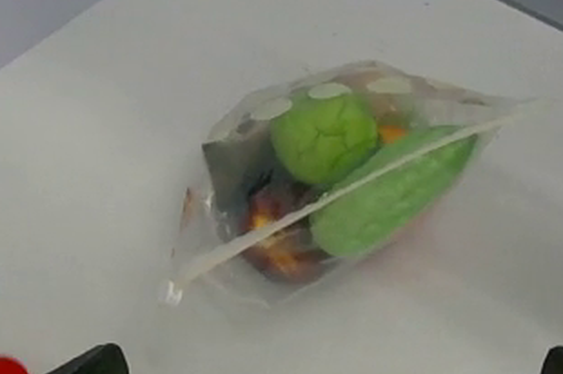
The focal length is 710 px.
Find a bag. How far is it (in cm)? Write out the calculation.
Position in the image: (313, 178)
Edge pixels: (280, 85), (367, 255)
Apparent size = sqrt((367 - 280)**2 + (255 - 85)**2) = 191 px
True size ~ 13.2 cm
Depth = focal length * true size / apparent size = 710 * 13.2 / 191 = 49.1 cm
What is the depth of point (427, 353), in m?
0.532
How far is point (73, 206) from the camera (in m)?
0.571
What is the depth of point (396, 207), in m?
0.465
